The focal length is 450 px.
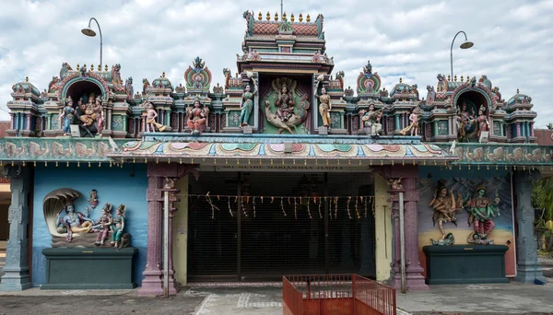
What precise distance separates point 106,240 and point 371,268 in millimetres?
8376

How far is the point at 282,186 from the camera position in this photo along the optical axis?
1479 centimetres

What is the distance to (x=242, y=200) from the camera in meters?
14.4

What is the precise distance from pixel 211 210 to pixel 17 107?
683 cm

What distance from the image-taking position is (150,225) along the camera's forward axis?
12695 mm

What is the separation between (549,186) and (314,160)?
13324 mm

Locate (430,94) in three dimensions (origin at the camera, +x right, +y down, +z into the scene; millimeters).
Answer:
(5333, -2181, 15516)

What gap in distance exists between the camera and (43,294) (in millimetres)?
12453

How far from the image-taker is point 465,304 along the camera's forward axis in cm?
1085

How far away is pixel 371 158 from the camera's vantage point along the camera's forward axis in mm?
12344

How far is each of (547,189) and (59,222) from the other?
20018 mm

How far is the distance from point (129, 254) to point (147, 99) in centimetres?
499

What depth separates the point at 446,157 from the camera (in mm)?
12453

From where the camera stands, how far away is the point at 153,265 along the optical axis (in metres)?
12.5

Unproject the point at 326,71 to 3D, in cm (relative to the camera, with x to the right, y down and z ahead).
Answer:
(168, -289, 1505)

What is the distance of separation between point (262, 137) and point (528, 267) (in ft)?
31.1

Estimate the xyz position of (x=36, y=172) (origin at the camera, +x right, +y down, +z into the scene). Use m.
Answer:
(-7.43, 0.47, 13.90)

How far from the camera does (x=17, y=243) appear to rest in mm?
13234
